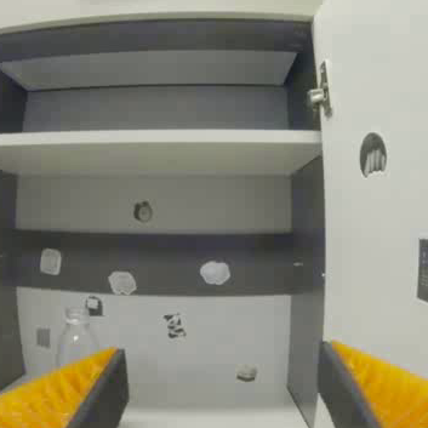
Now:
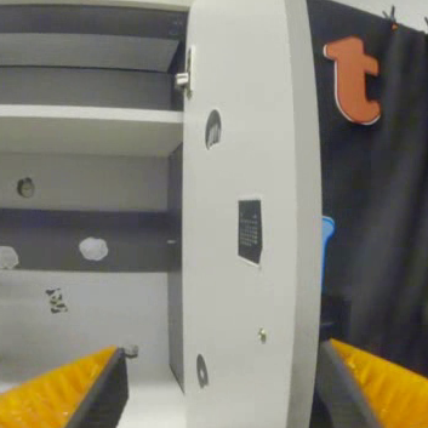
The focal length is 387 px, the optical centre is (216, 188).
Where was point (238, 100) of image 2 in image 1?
[407, 121]
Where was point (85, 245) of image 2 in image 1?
[206, 269]
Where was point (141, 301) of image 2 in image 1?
[263, 324]
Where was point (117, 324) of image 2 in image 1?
[237, 348]
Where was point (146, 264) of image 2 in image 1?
[269, 287]
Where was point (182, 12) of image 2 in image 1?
[303, 22]
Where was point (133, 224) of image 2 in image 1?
[256, 246]
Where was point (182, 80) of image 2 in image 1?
[316, 96]
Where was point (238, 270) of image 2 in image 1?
[419, 312]
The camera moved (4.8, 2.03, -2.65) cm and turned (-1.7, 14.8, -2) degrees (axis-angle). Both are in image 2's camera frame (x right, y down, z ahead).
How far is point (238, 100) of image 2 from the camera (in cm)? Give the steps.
In image 1: (407, 121)
Lens distortion: too large to triangulate
Depth: about 27.0 cm
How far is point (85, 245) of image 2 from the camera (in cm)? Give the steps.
In image 1: (206, 269)
Lens distortion: too large to triangulate
Depth: about 66.7 cm
